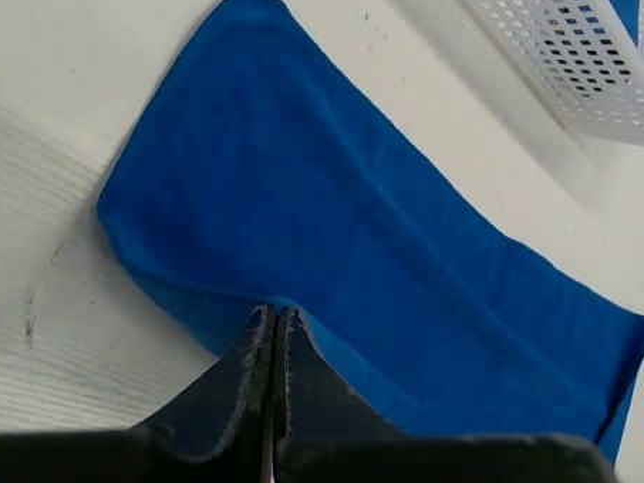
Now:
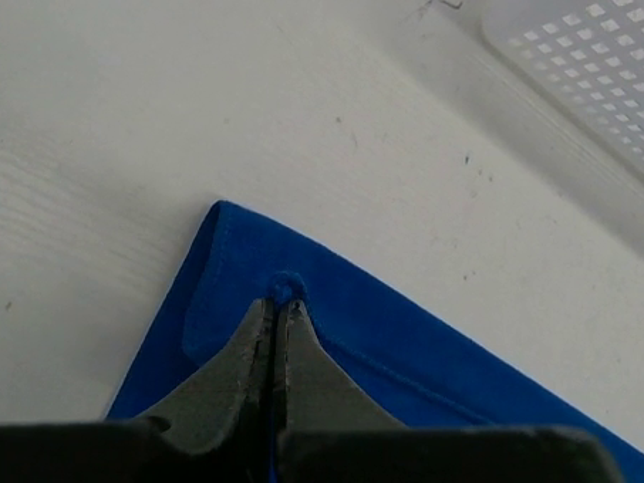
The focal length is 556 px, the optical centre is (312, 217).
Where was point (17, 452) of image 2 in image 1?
on the gripper
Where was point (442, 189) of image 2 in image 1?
[345, 41]
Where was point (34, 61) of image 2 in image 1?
out of view
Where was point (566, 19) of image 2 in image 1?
out of view
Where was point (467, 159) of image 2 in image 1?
[366, 17]
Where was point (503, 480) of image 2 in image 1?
on the gripper
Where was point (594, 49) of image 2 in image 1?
out of view
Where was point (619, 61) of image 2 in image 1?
out of view
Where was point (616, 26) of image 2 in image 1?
out of view
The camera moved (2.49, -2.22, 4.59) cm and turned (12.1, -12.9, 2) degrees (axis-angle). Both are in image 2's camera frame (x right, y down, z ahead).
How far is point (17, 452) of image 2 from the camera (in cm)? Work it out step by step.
Match in image 1: it moves with the camera, so can't triangulate
Estimated depth ~ 3.2 cm
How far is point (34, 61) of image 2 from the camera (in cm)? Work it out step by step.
Match in image 1: out of view, so can't triangulate
Estimated depth ~ 21.0 cm
